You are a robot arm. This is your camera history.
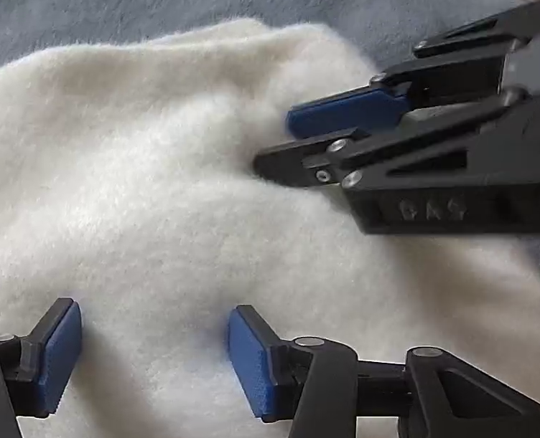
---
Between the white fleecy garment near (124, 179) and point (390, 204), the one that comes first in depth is point (390, 204).
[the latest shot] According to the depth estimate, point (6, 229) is 0.171 meters from the camera.
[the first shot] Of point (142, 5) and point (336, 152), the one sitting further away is point (142, 5).
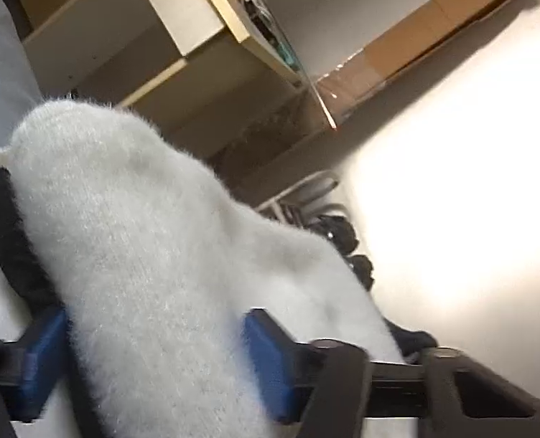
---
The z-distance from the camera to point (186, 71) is 0.972 meters.
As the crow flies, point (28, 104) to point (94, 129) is 0.395 meters.
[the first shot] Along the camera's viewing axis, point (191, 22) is 0.315 meters out.
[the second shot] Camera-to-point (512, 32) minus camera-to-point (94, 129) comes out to 1.050 meters.
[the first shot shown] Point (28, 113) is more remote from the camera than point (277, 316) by 0.042 meters.
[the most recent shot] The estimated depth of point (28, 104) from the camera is 0.489 meters.
